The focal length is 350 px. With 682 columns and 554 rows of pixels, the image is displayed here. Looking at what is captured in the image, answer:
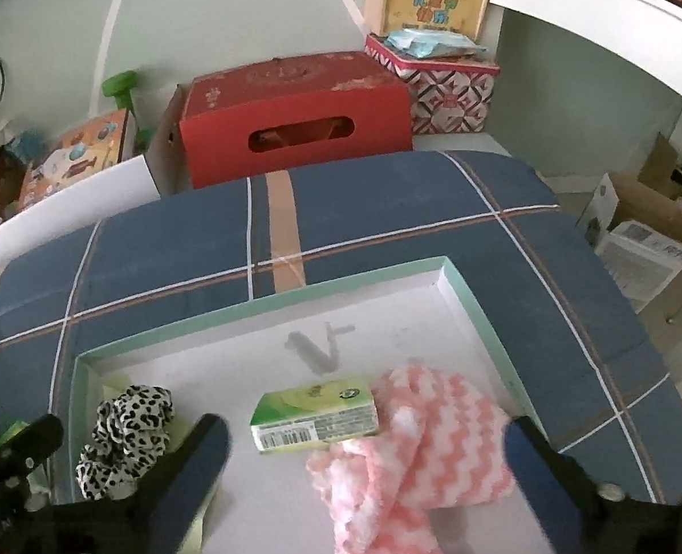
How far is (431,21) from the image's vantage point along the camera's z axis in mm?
504

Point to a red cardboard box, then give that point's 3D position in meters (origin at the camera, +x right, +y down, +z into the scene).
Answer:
[295,115], at (-0.066, -0.226, 0.450)

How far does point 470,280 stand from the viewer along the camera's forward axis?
27.1cm

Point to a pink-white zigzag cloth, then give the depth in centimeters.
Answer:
(414, 480), 14.7 centimeters

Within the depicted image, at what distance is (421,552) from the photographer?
132 millimetres

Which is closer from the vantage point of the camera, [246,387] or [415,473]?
[415,473]

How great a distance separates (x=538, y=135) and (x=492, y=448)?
1.010m

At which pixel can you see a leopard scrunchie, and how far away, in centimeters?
(126, 437), 15.8 centimeters

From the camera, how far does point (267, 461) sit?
189mm

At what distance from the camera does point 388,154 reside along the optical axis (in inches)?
15.86

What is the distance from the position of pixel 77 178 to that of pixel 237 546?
0.524 metres

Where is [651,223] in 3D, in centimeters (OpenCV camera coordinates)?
(49.7, -10.6, 39.9)

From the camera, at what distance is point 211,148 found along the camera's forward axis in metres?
0.440

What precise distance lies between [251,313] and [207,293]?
2.58 inches

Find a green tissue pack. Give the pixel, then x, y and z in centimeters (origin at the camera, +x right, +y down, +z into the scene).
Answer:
[315,417], at (-1.3, 6.8, 16.0)

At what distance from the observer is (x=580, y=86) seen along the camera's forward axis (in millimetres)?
745

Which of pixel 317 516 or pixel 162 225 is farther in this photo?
pixel 162 225

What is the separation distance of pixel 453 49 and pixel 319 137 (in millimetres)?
278

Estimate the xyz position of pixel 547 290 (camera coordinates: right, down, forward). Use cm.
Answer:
(17.4, 0.8, 26.0)

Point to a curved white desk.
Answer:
(671,52)

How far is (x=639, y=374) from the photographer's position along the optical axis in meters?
0.203

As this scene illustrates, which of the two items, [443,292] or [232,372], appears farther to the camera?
[443,292]
